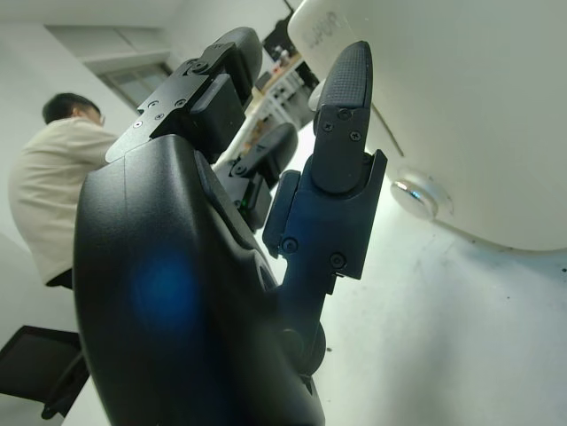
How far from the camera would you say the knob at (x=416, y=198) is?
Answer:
Looks like 12.1 cm.
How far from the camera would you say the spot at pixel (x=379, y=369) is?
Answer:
Looks like 12.5 cm.
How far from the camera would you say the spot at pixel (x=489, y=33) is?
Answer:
Looks like 6.5 cm.
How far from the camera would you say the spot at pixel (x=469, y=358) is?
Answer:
Looks like 10.4 cm.
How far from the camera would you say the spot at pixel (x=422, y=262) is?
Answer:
Looks like 14.7 cm.
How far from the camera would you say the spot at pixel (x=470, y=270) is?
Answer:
Looks like 12.6 cm.
